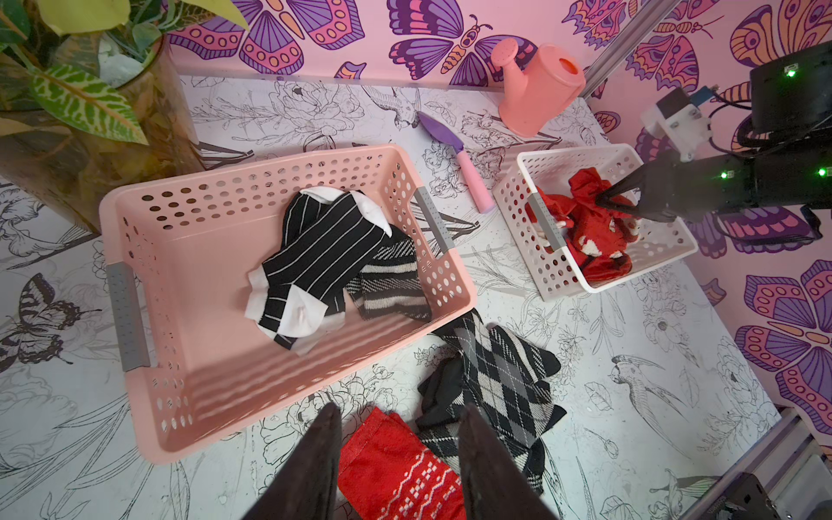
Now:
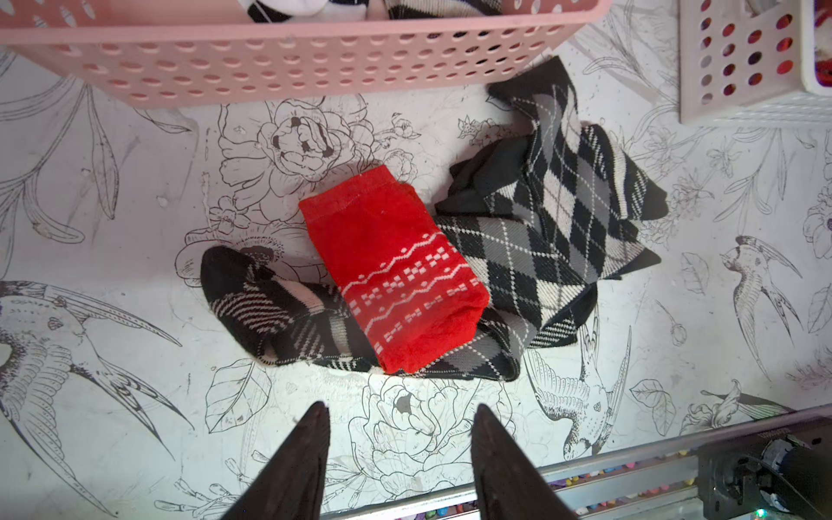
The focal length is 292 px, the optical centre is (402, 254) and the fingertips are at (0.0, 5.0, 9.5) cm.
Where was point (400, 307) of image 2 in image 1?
out of view
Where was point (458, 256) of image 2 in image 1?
[442, 465]
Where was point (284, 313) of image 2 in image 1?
out of view
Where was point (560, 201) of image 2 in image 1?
[492, 391]
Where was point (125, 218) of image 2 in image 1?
out of view
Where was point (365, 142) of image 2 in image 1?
[359, 392]
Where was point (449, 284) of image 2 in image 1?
[442, 490]
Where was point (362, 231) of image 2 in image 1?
[375, 469]
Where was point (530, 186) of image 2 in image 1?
[471, 389]
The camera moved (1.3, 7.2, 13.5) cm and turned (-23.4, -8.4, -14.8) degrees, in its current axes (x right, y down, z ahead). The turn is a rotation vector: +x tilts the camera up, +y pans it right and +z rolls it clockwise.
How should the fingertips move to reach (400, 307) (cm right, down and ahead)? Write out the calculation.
In image 1: out of view, so can't triangulate
Depth: about 17.3 cm
Right of the camera: about -0.1 cm
Down from the camera: about 2.9 cm
Offset = (right, down, depth) - fingertips = (-0.1, 2.9, 17.3) - (0.0, 5.0, 9.5) = (-0.1, -2.1, 7.8) cm
If I closed now, would that point be between the fingertips? no
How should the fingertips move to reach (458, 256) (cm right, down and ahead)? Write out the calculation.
In image 1: (442, 465)
Lens distortion: small, but non-square pixels can throw off triangulation
Depth: about 19.0 cm
Right of the camera = (x - centre x) * depth / focal length = (458 - 402) * 19.0 / 292 = 3.6 cm
Down from the camera = (y - centre y) * depth / focal length = (256 - 254) * 19.0 / 292 = 0.1 cm
Offset = (right, down, depth) - fingertips = (3.6, 0.1, 19.0) - (0.0, 5.0, 9.5) = (3.6, -4.9, 9.5) cm
If I closed now, would that point be between the fingertips? no
